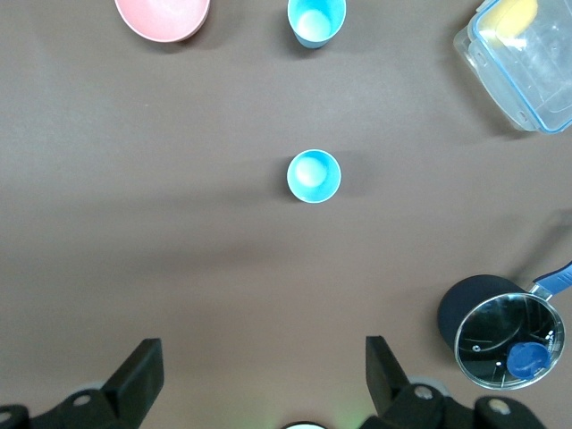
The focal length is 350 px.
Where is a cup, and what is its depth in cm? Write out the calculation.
Position in the image: (316, 20)
Opposite edges: (290, 24), (342, 24)
Span in the image = 342 − 290 = 52 px
Physical span ≈ 7.7 cm
Distance from the camera = focal length × physical span / span in the image = 350 × 7.7 / 52 = 51.8 cm
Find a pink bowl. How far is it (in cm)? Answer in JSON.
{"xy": [164, 21], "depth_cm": 52.3}
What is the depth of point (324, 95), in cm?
55.0
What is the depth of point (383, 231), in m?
0.594
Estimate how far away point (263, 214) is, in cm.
59.4
